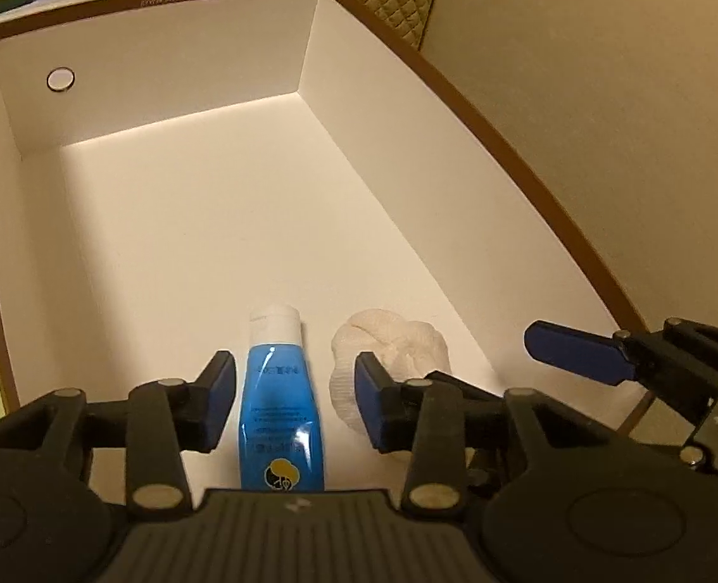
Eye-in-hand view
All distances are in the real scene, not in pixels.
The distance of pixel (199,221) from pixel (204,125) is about 9 cm.
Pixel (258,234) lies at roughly 30 cm from the camera.
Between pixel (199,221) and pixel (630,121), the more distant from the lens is pixel (630,121).
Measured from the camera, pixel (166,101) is 31 cm away.
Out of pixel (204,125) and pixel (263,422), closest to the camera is pixel (263,422).
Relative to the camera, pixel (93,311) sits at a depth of 24 cm.
